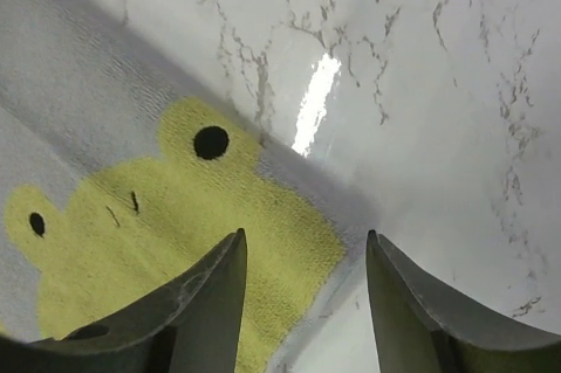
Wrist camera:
<question>How far laterally do the gripper fingers have to travel to be aligned with the duck towel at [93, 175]?
Options: left: 0.103 metres | right: 0.103 metres</question>
<answer>left: 0.103 metres</answer>
<question>Robot, how far forward along the gripper's pointing direction is the duck towel from your fingertips?
Options: 0.066 metres | 0.128 metres | 0.018 metres | 0.034 metres</question>
<answer>0.066 metres</answer>
